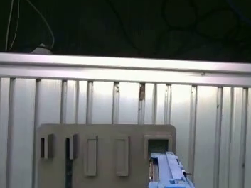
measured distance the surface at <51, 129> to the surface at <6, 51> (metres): 1.04
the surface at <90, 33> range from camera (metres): 1.31
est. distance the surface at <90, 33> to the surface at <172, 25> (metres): 0.37
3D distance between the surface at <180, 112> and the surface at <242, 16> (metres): 1.01
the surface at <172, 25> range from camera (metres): 1.28
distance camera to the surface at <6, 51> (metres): 1.35
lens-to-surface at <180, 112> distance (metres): 0.43
